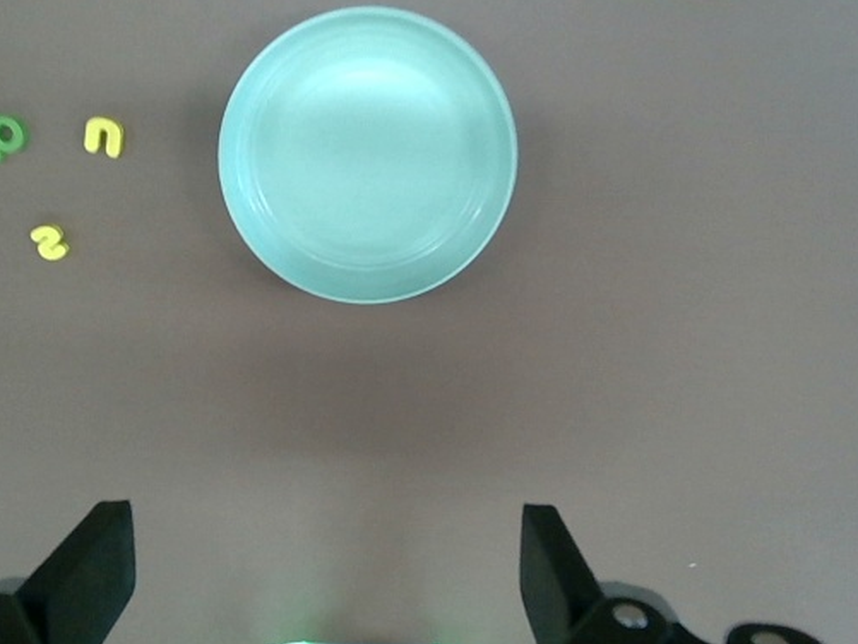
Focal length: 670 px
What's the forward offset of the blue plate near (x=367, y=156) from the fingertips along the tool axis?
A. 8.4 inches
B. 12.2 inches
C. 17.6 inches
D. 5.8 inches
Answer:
B
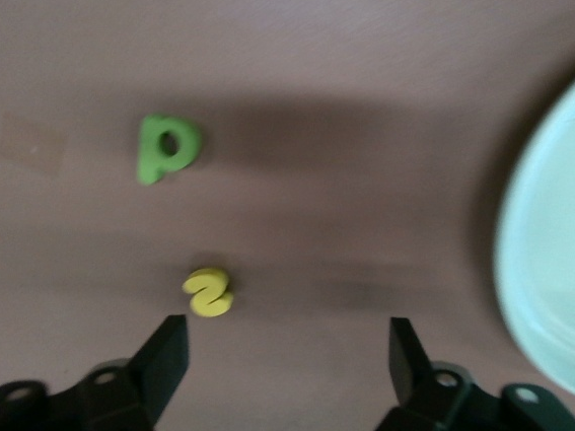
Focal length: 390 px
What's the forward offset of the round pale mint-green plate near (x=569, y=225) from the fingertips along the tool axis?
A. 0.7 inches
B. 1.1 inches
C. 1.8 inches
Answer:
B
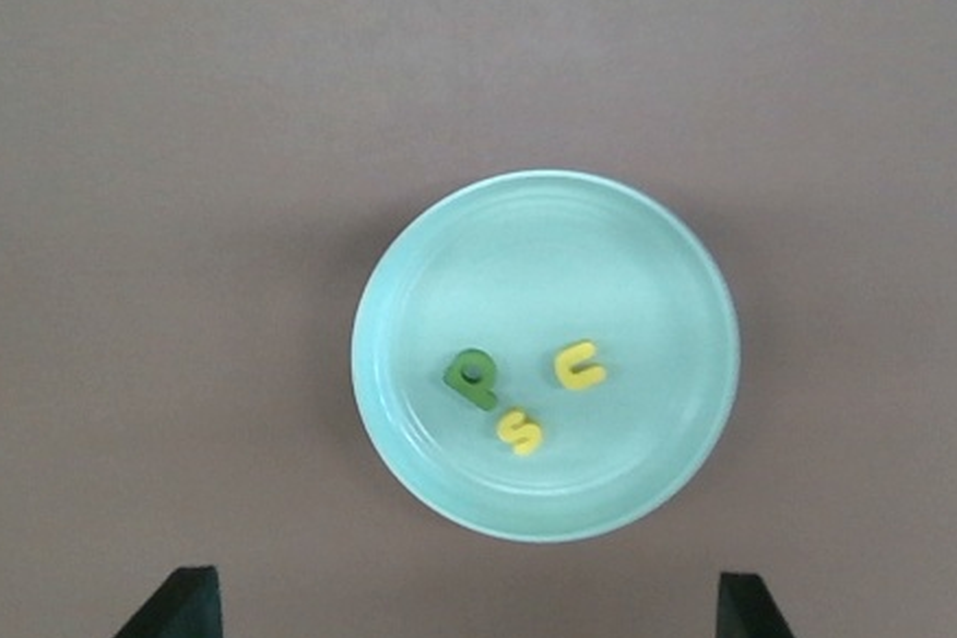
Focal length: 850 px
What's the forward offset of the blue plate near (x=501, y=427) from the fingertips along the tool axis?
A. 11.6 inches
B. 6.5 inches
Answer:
A
